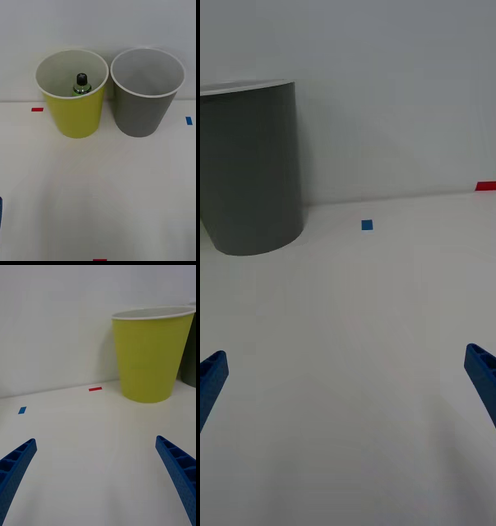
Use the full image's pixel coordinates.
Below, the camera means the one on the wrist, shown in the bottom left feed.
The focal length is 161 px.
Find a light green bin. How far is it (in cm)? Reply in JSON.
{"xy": [149, 354], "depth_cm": 37.6}
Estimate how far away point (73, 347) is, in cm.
52.4
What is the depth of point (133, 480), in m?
0.278
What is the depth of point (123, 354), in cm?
41.3
